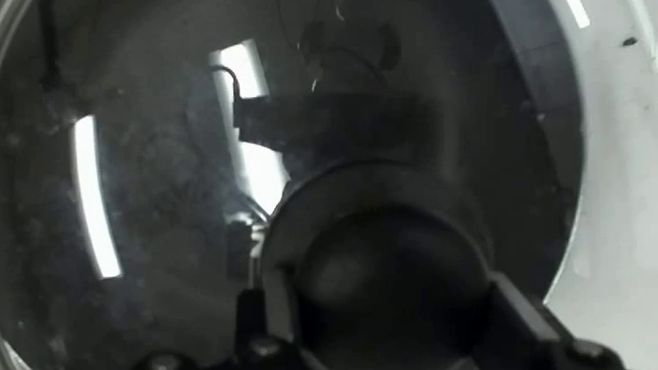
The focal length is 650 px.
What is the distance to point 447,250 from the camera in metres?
0.152

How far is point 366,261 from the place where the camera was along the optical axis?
0.149 m

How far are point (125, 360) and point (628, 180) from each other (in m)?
0.289

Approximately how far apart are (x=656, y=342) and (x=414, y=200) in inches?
12.19

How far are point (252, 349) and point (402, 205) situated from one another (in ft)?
0.170

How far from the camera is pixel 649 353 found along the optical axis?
400mm

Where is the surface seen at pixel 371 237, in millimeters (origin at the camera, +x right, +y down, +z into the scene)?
(10, 12, 150)

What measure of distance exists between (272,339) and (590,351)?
0.061 meters

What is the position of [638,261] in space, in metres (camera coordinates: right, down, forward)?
(0.174, 0.044, 0.388)

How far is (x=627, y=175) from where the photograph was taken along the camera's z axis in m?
0.376

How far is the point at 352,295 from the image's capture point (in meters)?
0.150

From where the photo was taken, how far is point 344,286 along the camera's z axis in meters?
0.149

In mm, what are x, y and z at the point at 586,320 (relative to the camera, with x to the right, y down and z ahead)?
(150, 80, 396)

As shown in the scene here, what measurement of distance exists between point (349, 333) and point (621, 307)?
29.5 centimetres

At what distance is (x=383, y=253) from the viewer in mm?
150

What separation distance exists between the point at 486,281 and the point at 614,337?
28.3 cm

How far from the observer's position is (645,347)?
39.9 cm

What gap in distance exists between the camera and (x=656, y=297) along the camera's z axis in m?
0.393
